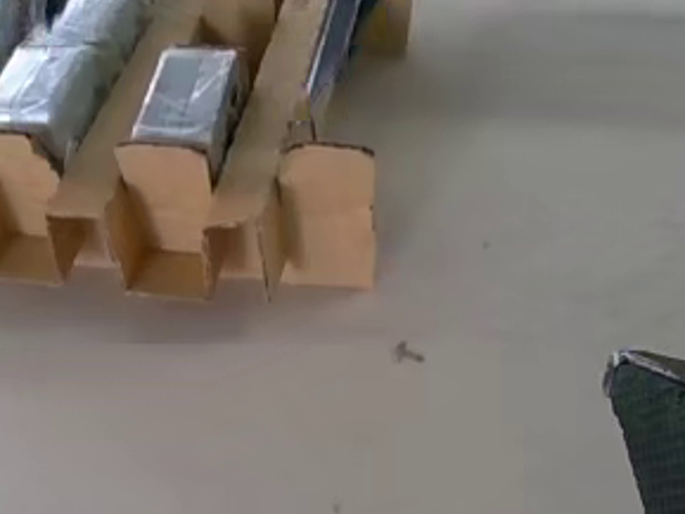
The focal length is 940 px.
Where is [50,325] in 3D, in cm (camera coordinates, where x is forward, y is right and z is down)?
(25.6, -8.2, 1.9)

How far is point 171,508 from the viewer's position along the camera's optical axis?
20.9 cm

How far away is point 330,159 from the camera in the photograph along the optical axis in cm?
24.0

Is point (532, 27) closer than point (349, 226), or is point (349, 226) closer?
point (349, 226)

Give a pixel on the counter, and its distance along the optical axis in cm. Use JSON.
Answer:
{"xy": [458, 455], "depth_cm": 22.3}

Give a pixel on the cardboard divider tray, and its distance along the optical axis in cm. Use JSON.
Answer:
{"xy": [316, 216], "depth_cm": 25.3}

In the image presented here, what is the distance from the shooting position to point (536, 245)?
0.924 feet

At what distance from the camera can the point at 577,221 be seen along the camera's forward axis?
0.950ft

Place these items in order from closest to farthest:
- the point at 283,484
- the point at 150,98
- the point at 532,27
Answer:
the point at 283,484 < the point at 150,98 < the point at 532,27

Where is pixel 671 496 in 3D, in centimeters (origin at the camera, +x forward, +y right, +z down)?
(9.5, 3.2, 2.3)

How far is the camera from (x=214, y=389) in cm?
23.9

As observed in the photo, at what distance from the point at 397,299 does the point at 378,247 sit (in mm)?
23

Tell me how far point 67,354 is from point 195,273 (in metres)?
0.042

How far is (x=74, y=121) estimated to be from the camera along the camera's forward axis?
26.2 cm

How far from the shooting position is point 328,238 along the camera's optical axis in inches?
10.14

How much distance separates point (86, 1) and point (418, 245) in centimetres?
13.3

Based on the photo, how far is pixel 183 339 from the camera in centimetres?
25.3
